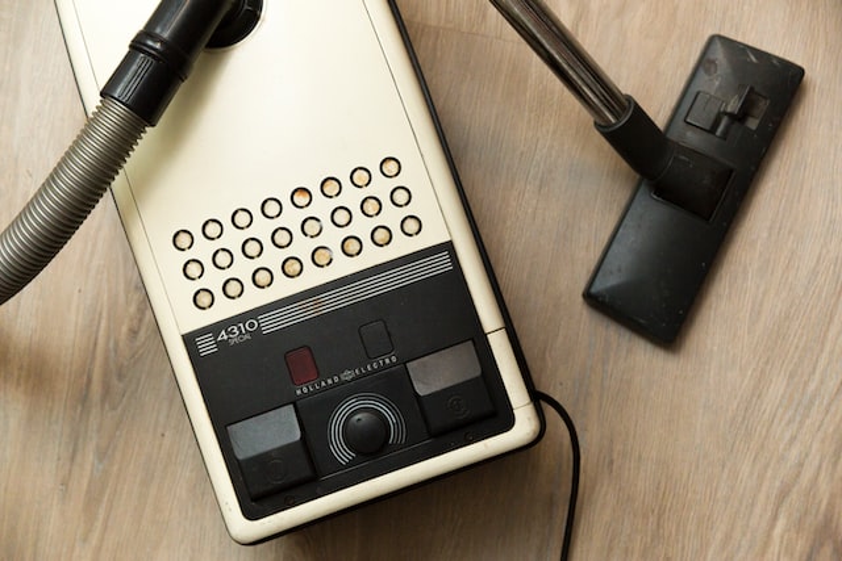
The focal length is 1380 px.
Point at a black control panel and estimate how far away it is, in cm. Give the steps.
Pixel: (350, 382)
Opposite edges: (216, 430), (484, 335)
Size in pixels = sqrt((484 - 216)^2 + (430 - 335)^2) = 284 px
True size ≈ 22.4 cm
Depth = focal length * true size / size in pixels = 1380 * 22.4 / 284 = 108.8 cm
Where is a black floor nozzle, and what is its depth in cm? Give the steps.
Pixel: (695, 188)
Opposite edges: (626, 325), (763, 51)
Size in pixels = sqrt((763 - 626)^2 + (325 - 51)^2) = 306 px
True size ≈ 26.8 cm
Depth = focal length * true size / size in pixels = 1380 * 26.8 / 306 = 120.9 cm
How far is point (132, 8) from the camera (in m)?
1.104
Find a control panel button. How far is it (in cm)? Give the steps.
Pixel: (271, 452)
Opposite edges: (262, 414), (280, 490)
Size in pixels = sqrt((280 - 262)^2 + (490 - 414)^2) = 78 px
True size ≈ 6.2 cm
Depth = focal length * true size / size in pixels = 1380 * 6.2 / 78 = 109.7 cm
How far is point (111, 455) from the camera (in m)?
1.234
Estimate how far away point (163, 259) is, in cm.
110.3
